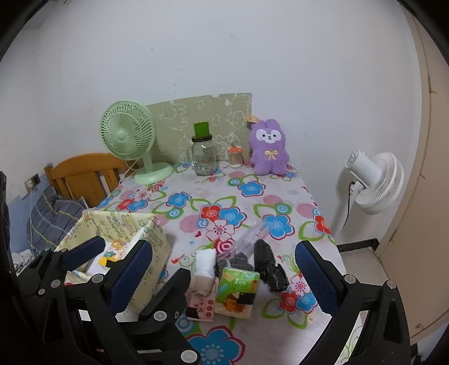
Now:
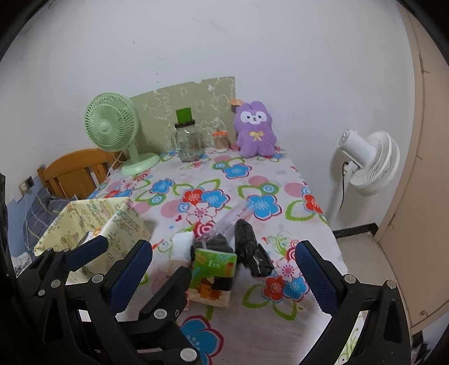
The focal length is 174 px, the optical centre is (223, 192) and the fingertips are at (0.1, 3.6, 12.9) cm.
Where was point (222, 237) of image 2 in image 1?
[243, 255]
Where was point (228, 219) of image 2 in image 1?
[248, 239]
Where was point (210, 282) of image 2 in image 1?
[235, 297]
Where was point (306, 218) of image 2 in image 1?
[316, 239]
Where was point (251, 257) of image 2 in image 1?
[272, 275]
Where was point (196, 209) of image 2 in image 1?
[215, 226]
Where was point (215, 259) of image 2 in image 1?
[241, 277]
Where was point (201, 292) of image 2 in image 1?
[227, 306]
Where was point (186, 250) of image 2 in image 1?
[209, 267]
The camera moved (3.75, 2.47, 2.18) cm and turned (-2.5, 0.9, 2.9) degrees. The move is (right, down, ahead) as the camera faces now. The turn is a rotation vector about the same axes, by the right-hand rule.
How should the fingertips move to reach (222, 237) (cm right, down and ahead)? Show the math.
Match in image 1: (243, 255)
Lens distortion: too large to triangulate
Depth ~ 26.5 cm
Right of the camera ~ -0.2 cm
Down from the camera ~ 7.0 cm
From the fingertips = (right, down, depth) - fingertips = (-0.2, 7.0, 26.5) - (0.1, 3.6, 12.9) = (-0.3, 3.4, 13.6) cm
Between the fingers? no
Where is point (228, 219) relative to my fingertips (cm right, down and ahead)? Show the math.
Match in image 1: (248, 239)
Lens distortion: small
Without the rotation = (248, 239) rotated by (2.5, -0.9, -2.9) degrees = (247, 230)
Parallax in x = 247 - 228 = 19 px
Pixels from centre = 247 - 223 = 24 px
Depth = (focal length * move right - pixels from centre * move ahead) / parallax = (174 * 3.75 - 24 * 2.18) / 19 = (652.5 - 52.32) / 19 = 600.18 / 19 = 31.6 cm
Right of the camera = (x - centre x) * depth / focal length = (228 - 223) * 31.6 / 174 = 0.9 cm
Down from the camera = (y - centre y) * depth / focal length = (219 - 192) * 31.6 / 174 = 4.9 cm
From the fingertips = (right, down, depth) - fingertips = (0.9, 4.9, 31.6) - (0.1, 3.6, 12.9) = (0.8, 1.3, 18.7) cm
Between the fingers? no
